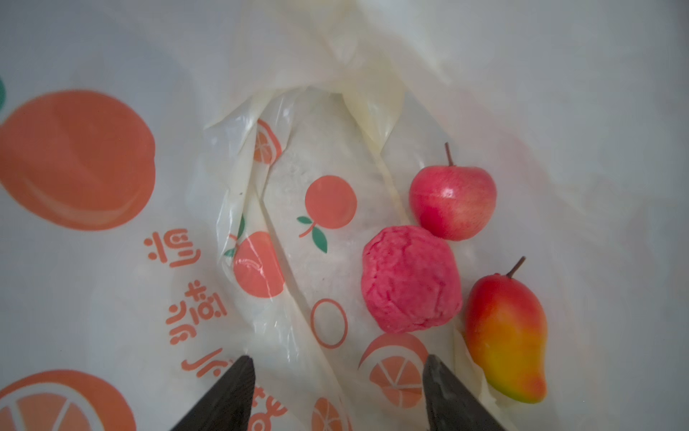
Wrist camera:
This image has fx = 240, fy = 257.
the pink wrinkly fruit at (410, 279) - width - 6.2 cm.
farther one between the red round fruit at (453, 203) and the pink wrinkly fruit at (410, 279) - The red round fruit.
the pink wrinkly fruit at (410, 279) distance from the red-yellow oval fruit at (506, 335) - 10.4 cm.
